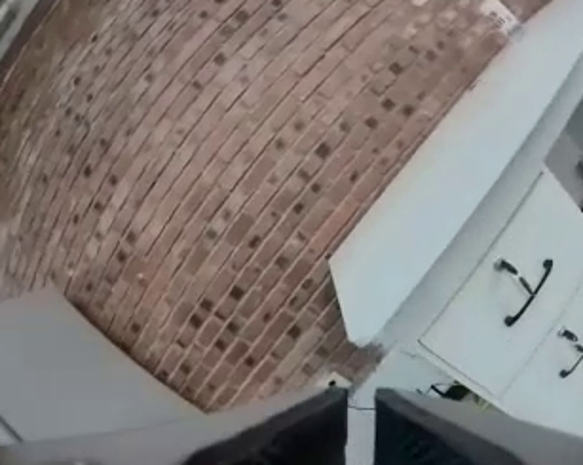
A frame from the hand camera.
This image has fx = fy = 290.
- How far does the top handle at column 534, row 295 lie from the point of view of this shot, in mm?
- That's 308 mm.
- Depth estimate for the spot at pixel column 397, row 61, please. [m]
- The camera is 0.866 m from the spot at pixel column 397, row 61.
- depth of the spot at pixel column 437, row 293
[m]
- Roughly 0.325 m.
